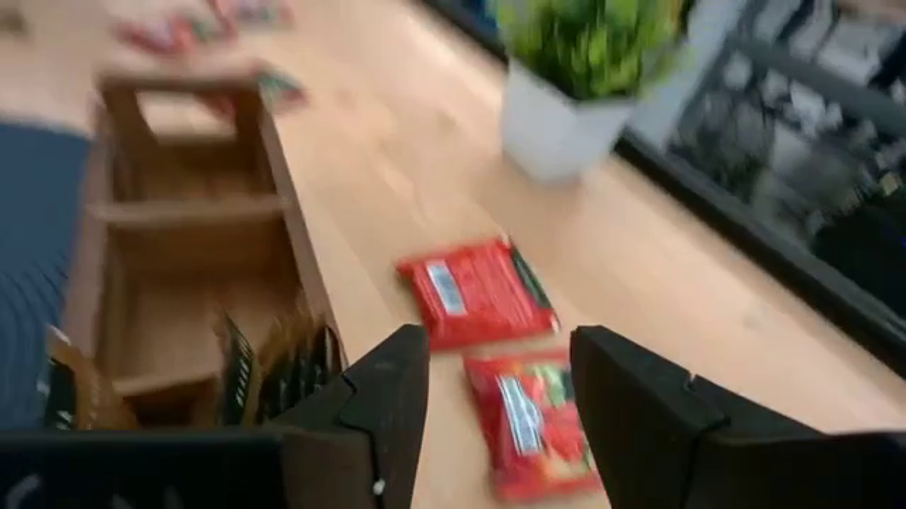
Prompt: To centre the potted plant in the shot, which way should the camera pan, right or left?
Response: right

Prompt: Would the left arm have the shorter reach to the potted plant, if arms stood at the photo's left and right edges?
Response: no

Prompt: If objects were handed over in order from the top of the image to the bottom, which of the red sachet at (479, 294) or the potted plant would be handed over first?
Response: the potted plant

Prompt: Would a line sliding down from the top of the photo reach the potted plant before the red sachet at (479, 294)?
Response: yes

